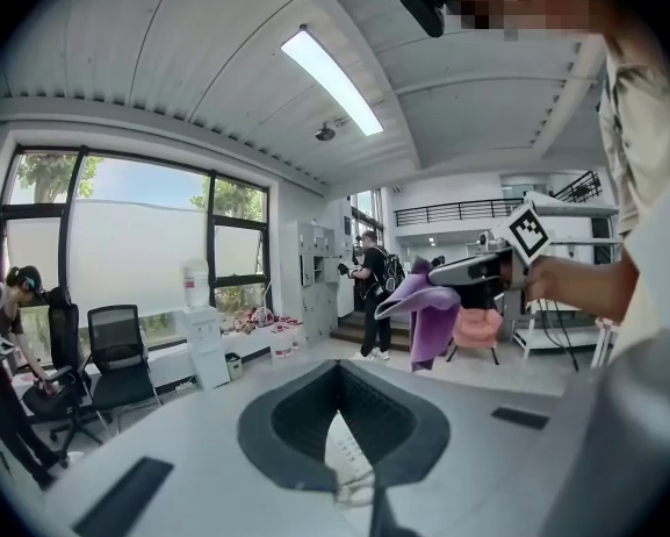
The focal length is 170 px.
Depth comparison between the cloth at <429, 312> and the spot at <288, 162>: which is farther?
spot at <288, 162>
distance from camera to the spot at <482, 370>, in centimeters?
147.4
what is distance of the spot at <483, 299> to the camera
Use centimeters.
23.5
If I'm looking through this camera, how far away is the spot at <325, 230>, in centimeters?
295.1
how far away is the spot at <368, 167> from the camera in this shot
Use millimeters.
2894
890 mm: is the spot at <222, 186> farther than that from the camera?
yes
